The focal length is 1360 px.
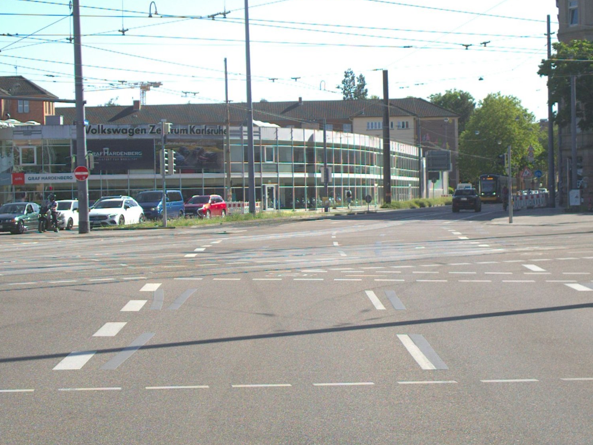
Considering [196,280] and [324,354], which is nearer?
[324,354]

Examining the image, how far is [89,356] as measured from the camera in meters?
13.4

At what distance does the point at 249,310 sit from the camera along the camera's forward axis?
18.3 metres

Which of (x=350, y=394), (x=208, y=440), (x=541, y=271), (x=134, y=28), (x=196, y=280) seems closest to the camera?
(x=208, y=440)

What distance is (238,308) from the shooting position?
18.5 m

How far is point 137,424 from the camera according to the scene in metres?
9.35

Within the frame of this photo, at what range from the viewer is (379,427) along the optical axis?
919 centimetres

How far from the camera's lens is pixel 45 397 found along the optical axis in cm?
1056

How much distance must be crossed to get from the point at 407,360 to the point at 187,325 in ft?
13.1

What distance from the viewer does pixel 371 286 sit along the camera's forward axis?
21.9m

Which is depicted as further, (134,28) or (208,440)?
(134,28)

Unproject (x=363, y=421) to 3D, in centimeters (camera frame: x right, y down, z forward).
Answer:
(47, 138, 948)

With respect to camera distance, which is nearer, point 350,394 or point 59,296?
point 350,394

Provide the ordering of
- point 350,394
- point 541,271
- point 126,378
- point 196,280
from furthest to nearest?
point 541,271 > point 196,280 > point 126,378 > point 350,394

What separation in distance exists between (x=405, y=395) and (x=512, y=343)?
3.98 meters

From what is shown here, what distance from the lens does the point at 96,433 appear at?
9.10 meters

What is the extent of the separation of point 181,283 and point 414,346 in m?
8.87

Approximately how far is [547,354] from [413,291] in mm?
7652

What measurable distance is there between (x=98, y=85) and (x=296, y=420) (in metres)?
46.7

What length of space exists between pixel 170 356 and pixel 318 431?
4.36 metres

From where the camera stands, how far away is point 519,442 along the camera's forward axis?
8.81 meters

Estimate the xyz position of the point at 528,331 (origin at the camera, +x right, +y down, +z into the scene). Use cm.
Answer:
(267, 124, 1575)

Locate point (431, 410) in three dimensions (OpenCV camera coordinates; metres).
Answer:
(0.99, 1.36, 9.98)
